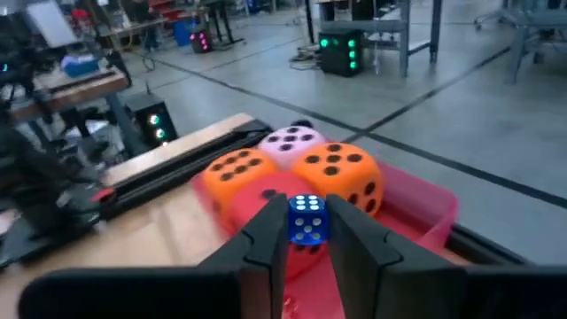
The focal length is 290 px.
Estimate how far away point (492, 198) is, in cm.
143.3
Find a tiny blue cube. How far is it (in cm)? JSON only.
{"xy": [308, 220], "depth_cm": 10.2}
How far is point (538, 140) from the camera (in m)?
1.756
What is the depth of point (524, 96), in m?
2.232
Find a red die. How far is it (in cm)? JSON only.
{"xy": [265, 191], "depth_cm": 29.2}
